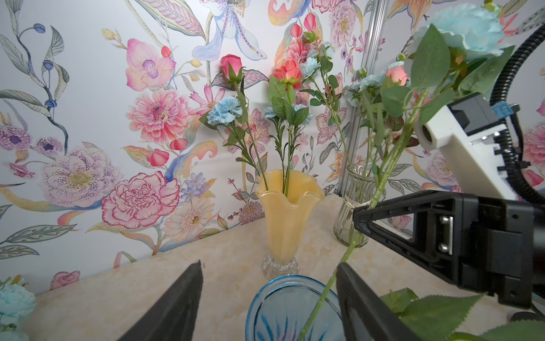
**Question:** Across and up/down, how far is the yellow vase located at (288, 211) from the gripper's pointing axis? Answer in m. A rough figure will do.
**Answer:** 0.03 right, 0.14 down

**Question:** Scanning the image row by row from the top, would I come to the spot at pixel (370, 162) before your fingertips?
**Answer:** yes

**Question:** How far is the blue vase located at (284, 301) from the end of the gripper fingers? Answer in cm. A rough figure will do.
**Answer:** 13

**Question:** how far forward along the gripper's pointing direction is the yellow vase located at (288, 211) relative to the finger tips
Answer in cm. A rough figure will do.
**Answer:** 22

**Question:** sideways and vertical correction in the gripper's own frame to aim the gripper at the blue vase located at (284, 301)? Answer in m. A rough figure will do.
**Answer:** 0.02 right, 0.12 down

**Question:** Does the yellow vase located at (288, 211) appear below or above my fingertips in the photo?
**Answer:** above

